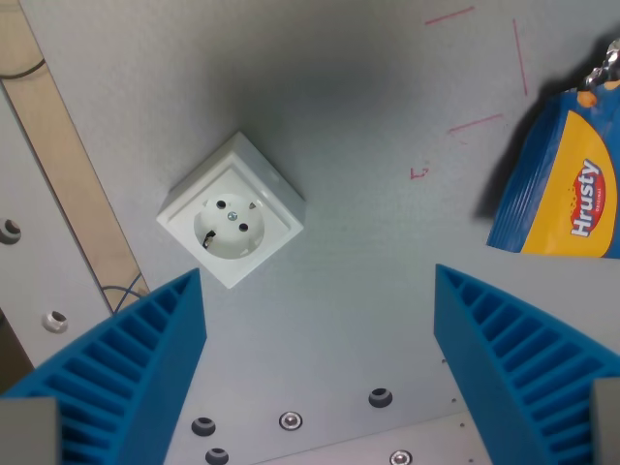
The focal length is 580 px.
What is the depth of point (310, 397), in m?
0.542
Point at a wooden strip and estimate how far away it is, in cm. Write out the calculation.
Location: (68, 165)
Endpoints: (39, 163), (82, 144)
Apparent size = sqrt((82 - 39)^2 + (163 - 144)^2) = 47 px
Real size ≈ 3.6 cm
Distance = focal length * real size / apparent size = 580 * 3.6 / 47 = 44.4 cm
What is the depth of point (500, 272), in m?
0.491
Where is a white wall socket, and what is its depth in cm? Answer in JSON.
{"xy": [231, 210], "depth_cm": 41.6}
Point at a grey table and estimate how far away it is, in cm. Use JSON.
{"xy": [368, 252], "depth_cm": 47.9}
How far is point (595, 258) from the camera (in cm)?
48.9
